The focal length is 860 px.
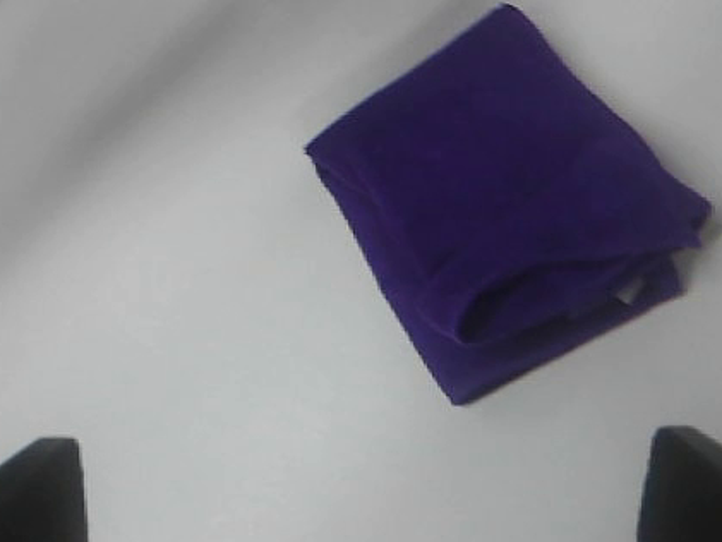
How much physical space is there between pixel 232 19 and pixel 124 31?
68mm

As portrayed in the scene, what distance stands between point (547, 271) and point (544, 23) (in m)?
0.124

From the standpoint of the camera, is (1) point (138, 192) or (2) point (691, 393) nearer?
(2) point (691, 393)

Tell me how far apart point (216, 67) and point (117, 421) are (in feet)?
0.644

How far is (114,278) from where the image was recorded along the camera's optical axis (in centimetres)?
46.6

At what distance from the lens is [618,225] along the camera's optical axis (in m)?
0.383

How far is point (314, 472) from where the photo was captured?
411mm

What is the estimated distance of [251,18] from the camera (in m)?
0.466

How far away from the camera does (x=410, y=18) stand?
43.7 centimetres

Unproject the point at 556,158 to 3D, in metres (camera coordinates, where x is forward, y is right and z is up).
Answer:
(0.395, 0.090, 0.052)

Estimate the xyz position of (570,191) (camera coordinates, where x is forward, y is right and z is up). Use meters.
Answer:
(0.390, 0.095, 0.036)

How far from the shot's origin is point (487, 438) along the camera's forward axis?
389 mm

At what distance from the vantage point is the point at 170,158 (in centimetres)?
46.7

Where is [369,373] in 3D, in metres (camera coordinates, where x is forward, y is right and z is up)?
(0.411, 0.004, -0.049)

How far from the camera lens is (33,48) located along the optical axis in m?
0.511

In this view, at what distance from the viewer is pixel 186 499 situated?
0.429 meters

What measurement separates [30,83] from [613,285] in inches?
13.82

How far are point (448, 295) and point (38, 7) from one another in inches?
12.19

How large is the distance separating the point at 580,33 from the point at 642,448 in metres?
0.194
